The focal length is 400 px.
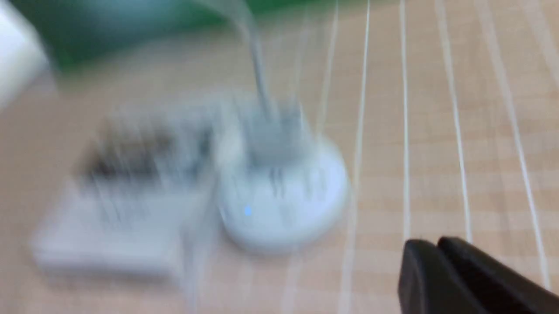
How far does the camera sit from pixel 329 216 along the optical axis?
35.9 cm

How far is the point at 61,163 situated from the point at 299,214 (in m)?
0.399

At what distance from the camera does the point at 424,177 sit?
35.8 cm

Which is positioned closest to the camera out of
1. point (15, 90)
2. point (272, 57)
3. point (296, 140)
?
point (296, 140)

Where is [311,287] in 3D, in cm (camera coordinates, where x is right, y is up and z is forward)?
(2.0, -10.4, 33.5)

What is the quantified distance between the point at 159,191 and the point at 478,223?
0.303 meters

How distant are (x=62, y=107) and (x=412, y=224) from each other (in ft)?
1.926

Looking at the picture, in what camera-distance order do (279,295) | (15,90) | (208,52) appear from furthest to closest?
(15,90) > (208,52) > (279,295)

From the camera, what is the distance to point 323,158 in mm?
372

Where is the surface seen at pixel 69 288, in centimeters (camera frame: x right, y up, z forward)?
(-23.3, -13.3, 42.4)

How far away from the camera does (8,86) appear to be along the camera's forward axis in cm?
75.6

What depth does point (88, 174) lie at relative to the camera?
1.553ft

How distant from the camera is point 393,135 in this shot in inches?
15.59

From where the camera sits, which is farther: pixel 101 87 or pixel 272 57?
pixel 101 87

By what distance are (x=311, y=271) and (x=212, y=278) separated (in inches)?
3.79

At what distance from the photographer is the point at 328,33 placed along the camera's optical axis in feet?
1.740

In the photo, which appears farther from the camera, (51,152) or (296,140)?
(51,152)

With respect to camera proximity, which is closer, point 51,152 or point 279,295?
point 279,295

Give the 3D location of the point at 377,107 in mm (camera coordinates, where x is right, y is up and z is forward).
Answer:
(96, 61, 425)

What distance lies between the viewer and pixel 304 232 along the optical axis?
0.353 m

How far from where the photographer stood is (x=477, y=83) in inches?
15.69

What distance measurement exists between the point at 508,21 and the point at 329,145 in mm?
241

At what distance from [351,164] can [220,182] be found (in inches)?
5.18
